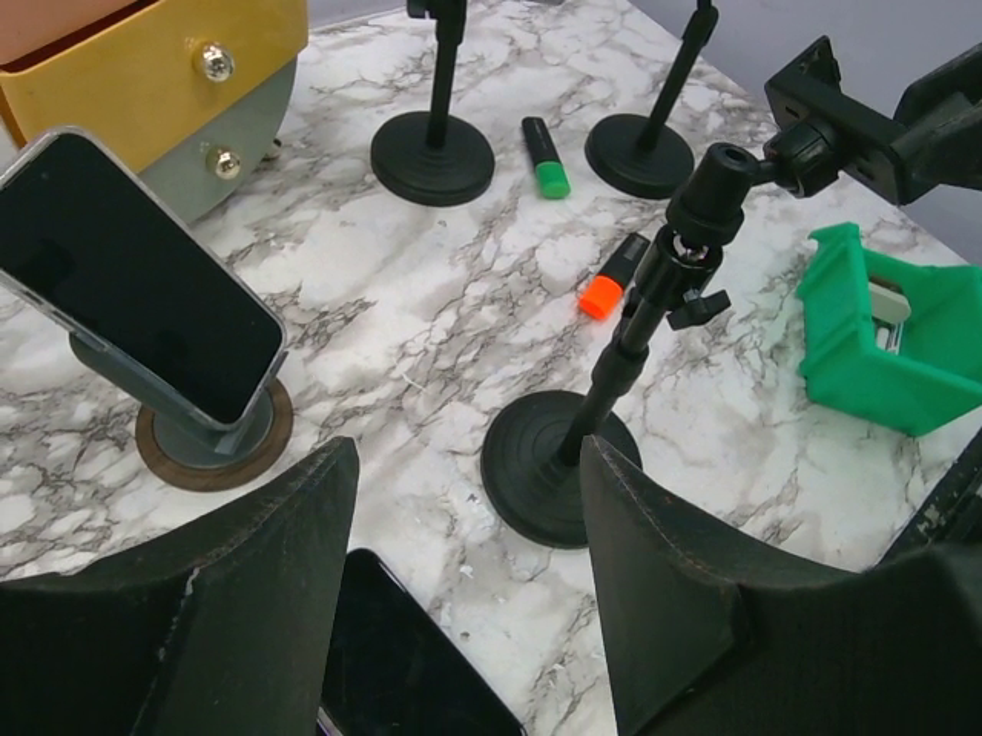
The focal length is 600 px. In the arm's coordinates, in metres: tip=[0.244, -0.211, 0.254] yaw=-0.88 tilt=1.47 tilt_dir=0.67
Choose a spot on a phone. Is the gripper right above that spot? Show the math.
Phone: at (97, 253)
Spot straight below the gripper: (412, 633)
Error right in the picture ≈ -0.158 m
Error up in the picture ≈ 0.126 m
Picture right, in the arm's axes = (cos(yaw), sin(yaw)) = (cos(-0.88), sin(-0.88)) = (0.637, -0.771)
Picture up, in the arm's axes = (-sin(yaw), cos(yaw)) = (0.771, 0.637)
Move = error right * picture right + error up * picture up = -0.158 * (0.637, -0.771) + 0.126 * (0.771, 0.637) = (-0.004, 0.202) m
Target = tip + move = (0.244, -0.211) + (-0.004, 0.202) = (0.240, -0.009) m
Distance to move = sqrt((-0.004)^2 + 0.202^2) = 0.202 m
Lined up (within 0.02 m)? 0.202 >= 0.02, so no
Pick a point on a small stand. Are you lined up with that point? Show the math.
Small stand: at (431, 157)
Spot straight below the gripper: (412, 633)
Error right in the picture ≈ -0.014 m (measured in the arm's xy plane; from this camera angle, the point appears right of the landing spot)
Error up in the picture ≈ 0.385 m
Picture right, in the arm's axes = (cos(yaw), sin(yaw)) = (cos(-0.88), sin(-0.88)) = (0.637, -0.771)
Picture up, in the arm's axes = (-sin(yaw), cos(yaw)) = (0.771, 0.637)
Move = error right * picture right + error up * picture up = -0.014 * (0.637, -0.771) + 0.385 * (0.771, 0.637) = (0.288, 0.256) m
Target = tip + move = (0.244, -0.211) + (0.288, 0.256) = (0.532, 0.045) m
Distance to move = sqrt(0.288^2 + 0.256^2) = 0.385 m
Lined up (within 0.02 m)? 0.385 >= 0.02, so no
